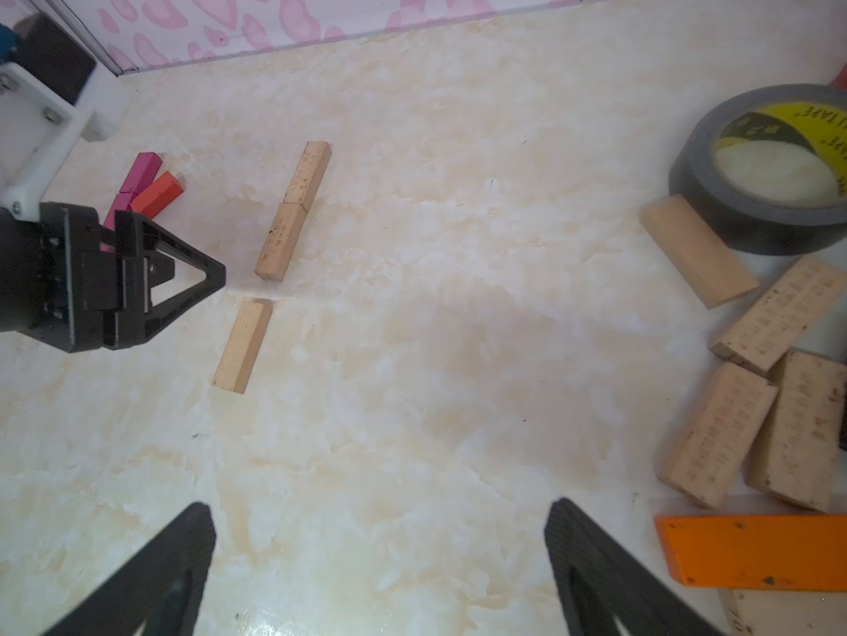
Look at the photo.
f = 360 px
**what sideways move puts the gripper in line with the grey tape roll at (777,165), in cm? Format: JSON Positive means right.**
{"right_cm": 28.7}

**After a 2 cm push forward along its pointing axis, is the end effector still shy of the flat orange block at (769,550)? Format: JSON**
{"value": true}

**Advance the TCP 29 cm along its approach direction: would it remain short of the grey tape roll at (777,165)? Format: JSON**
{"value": false}

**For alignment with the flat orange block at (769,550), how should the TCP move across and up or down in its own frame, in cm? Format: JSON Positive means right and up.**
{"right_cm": 19.7, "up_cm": -8.7}

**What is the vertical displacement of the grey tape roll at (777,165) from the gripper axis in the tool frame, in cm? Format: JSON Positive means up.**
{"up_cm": 6.6}

